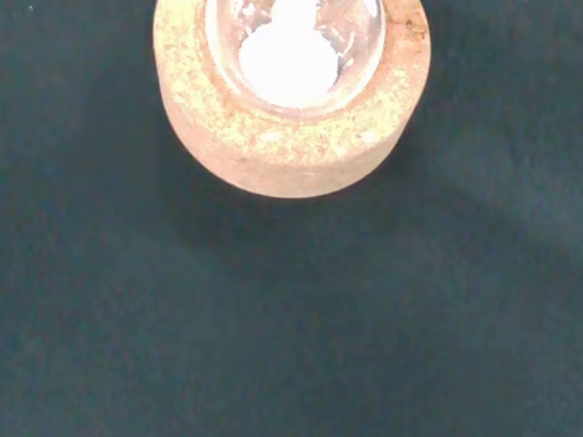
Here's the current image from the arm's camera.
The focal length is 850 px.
The scene depth at the spot at (163, 294) is 0.247 m.
Behind the round-bottom flask at pixel (297, 27), at a greater camera distance, sits the spot at (505, 257), by 0.035 m.
In this image, the depth of the spot at (396, 379) is roughly 0.245 m.
